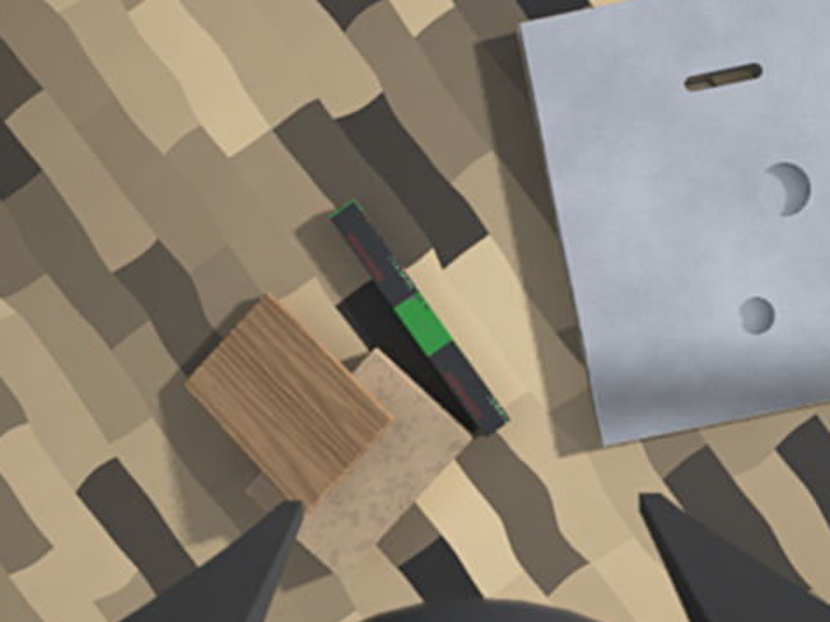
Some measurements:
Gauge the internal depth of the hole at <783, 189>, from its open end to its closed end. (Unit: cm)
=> 0.4
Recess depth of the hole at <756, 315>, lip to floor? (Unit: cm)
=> 0.5
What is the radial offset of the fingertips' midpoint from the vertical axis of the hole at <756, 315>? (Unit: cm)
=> 12.0
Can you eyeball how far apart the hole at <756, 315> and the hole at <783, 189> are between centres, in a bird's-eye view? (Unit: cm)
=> 5.0
